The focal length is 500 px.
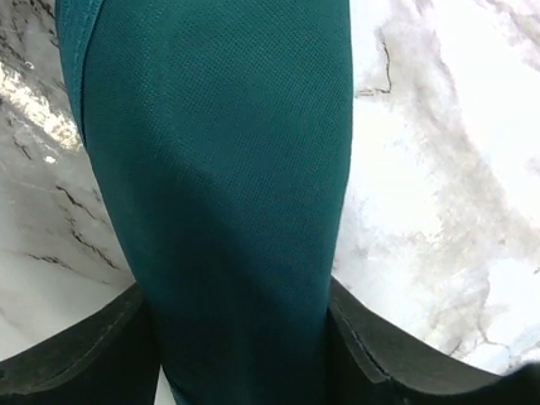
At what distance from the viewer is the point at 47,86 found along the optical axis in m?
0.13

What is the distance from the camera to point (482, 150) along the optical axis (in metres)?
0.16

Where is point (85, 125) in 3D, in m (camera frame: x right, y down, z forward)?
(-0.038, -0.016, 0.100)

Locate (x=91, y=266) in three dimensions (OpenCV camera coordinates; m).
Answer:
(-0.053, 0.019, 0.146)

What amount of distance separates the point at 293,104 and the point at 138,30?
32 mm

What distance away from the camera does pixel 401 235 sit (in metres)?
0.16

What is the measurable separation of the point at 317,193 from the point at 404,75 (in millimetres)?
59

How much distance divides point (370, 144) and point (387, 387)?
9.5 cm

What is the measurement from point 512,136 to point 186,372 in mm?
120

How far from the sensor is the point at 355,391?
8.1 cm

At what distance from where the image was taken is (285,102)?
9.7 cm

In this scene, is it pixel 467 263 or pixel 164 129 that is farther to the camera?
pixel 467 263

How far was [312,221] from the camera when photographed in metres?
0.11

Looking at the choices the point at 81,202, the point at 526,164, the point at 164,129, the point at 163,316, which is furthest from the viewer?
the point at 526,164

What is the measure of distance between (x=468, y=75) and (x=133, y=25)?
0.10 m

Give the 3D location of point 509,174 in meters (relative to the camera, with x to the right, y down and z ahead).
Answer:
(0.077, -0.009, 0.161)

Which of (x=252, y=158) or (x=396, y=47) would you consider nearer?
(x=252, y=158)

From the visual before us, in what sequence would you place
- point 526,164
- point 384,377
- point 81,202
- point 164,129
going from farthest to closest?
point 526,164
point 81,202
point 164,129
point 384,377

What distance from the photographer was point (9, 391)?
65mm

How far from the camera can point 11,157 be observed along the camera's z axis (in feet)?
0.43

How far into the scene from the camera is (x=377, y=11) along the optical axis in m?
0.14

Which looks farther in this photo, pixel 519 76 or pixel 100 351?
pixel 519 76
